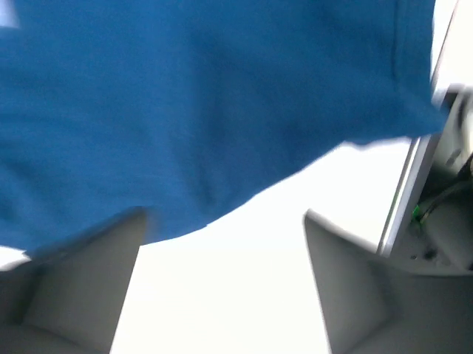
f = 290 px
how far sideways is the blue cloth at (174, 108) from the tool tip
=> 3 cm to the left
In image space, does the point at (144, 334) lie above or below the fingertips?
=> below
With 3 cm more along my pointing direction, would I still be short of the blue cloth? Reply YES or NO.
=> YES
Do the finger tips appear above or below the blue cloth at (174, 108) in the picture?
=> below
